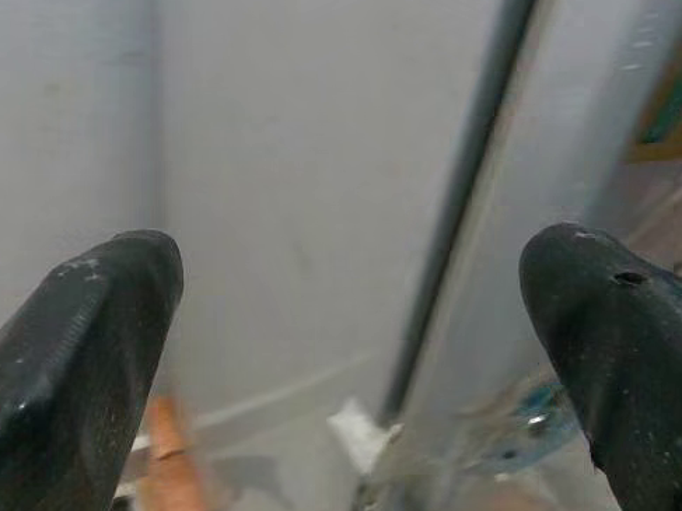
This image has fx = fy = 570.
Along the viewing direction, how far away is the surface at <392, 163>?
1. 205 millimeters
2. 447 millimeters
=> 1
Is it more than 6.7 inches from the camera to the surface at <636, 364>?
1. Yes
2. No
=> 2
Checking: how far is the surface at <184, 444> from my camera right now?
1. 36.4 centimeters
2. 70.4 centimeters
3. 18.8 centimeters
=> 2
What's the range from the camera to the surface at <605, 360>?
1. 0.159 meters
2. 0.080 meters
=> 2
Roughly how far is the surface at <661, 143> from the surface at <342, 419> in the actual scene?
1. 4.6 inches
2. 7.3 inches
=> 2
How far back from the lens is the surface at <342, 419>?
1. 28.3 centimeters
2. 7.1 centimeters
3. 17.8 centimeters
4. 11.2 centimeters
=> 1
